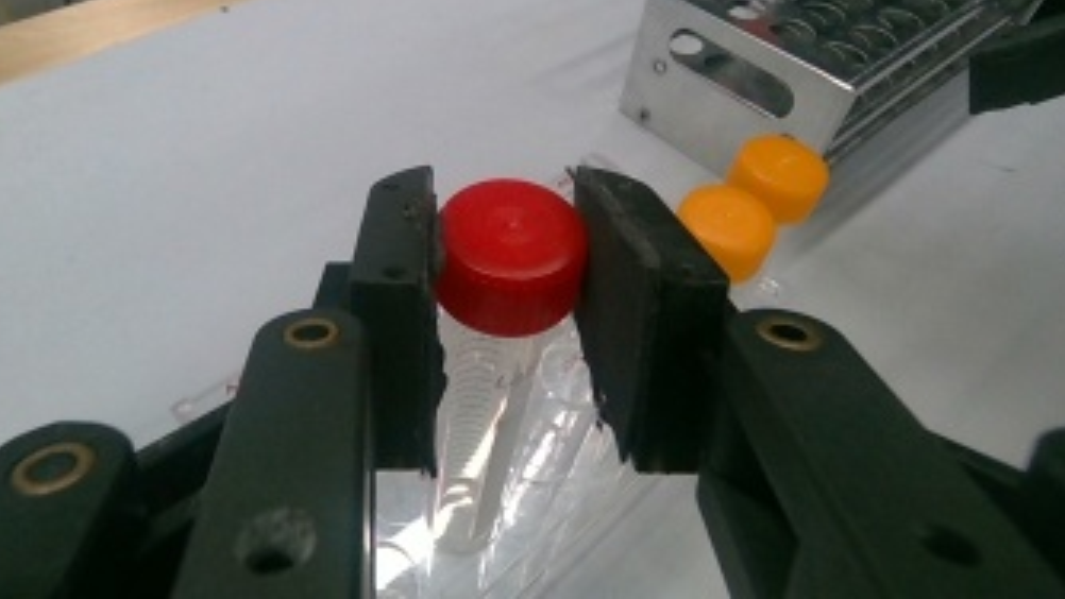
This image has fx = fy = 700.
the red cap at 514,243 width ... 2 cm.
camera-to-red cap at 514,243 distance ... 10 cm.
